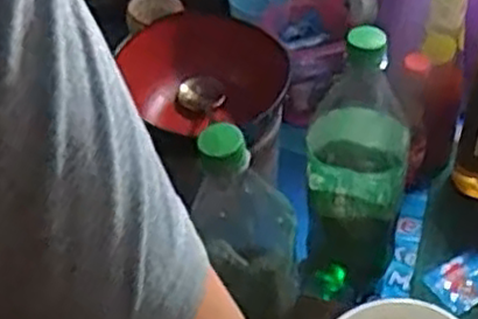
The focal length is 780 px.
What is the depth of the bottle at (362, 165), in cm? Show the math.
Endpoints: (360, 25), (353, 305)
Actual size ≈ 24.5 cm
Apparent size = sqrt((360 - 353)^2 + (305 - 25)^2) = 280 px
Distance = focal length * actual size / apparent size = 780 * 24.5 / 280 = 68.2 cm
